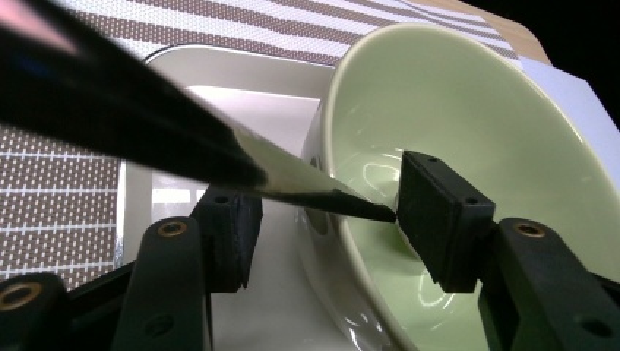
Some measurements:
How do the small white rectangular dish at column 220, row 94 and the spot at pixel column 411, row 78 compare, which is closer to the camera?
The spot at pixel column 411, row 78
